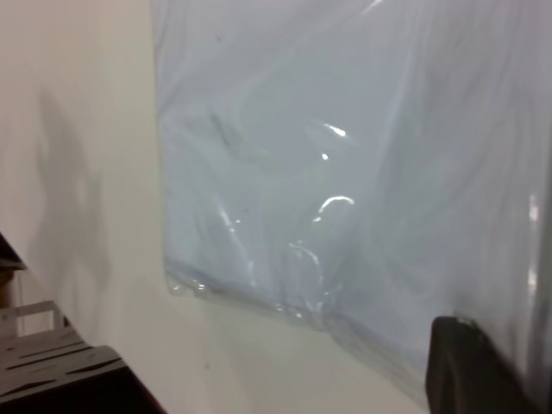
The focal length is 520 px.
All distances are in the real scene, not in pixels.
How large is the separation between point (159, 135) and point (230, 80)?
0.07 meters

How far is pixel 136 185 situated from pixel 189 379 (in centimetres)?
11.1

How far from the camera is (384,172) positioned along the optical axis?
0.16m

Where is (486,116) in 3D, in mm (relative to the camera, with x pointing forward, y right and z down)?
(130, 53, -23)

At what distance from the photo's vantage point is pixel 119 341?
1.140 ft

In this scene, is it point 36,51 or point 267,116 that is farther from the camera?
point 36,51

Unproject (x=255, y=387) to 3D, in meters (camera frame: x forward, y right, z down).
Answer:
(0.232, -0.007, 0.078)

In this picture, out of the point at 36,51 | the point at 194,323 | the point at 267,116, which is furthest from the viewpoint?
the point at 36,51

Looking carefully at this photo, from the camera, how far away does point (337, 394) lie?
0.19 m

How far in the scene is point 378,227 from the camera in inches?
6.35

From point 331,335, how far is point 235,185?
0.07 metres

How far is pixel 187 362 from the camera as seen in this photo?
0.28 m

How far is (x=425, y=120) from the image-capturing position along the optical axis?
14.4cm

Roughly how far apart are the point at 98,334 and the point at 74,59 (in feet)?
0.62

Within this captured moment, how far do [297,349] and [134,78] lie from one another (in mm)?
166

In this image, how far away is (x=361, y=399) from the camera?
7.16 inches

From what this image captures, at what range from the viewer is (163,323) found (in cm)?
29.5

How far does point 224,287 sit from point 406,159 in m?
0.12

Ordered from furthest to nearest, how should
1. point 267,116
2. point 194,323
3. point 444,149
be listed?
point 194,323, point 267,116, point 444,149

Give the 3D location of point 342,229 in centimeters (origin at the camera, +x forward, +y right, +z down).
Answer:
(17.3, 2.4, 0.6)

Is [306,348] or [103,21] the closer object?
[306,348]

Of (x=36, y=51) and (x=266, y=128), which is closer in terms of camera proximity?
(x=266, y=128)

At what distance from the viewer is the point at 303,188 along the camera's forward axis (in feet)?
0.61
